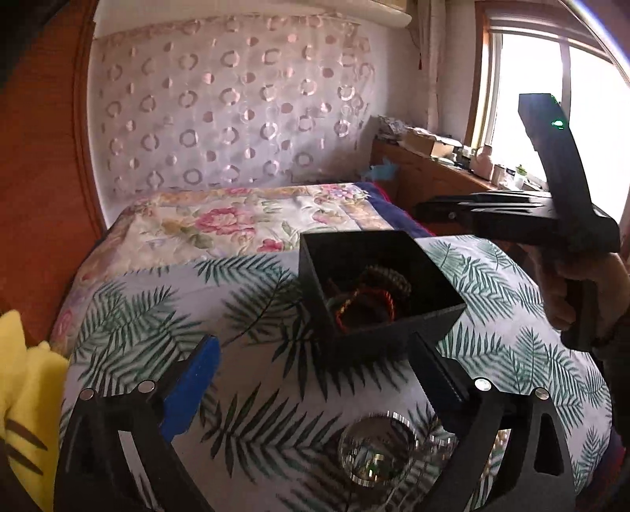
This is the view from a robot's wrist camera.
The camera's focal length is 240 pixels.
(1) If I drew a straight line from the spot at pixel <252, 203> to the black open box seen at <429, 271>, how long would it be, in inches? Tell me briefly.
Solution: Straight line: 41.1 inches.
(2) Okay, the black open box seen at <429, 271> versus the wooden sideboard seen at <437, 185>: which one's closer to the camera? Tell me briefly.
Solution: The black open box, by the look of it.
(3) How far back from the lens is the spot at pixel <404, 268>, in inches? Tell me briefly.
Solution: About 10.7 inches.
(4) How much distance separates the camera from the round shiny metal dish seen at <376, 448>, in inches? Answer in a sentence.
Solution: Its depth is about 5.4 inches.
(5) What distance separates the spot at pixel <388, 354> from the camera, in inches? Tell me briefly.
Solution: Depth: 7.7 inches.
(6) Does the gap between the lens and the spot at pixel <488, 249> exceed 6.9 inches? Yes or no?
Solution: yes
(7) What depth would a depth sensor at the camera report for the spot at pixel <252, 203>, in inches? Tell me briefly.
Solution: Around 44.6 inches.
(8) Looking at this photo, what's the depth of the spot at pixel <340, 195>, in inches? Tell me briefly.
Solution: About 50.4 inches.
